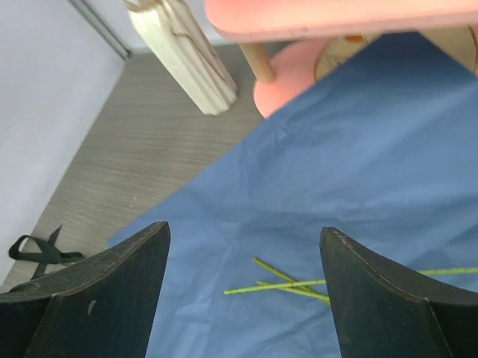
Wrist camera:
**Question:** Lateral shift needed to align the end effector with the sheet at (389, 155)?
**Answer:** Right: 0.171 metres

**Question:** left or right of the jaws: the cream ribbed vase at (166, 24)
**Answer:** Left

**Question:** Does the TCP fall short of the cream ribbed vase at (166, 24) after 0.2 metres along its heading? (yes/no)
**Answer:** Yes

**Question:** Project the fingertip-to-sheet at (389, 155) vector onto the approach axis: how long is it?
**Answer:** 0.205 metres

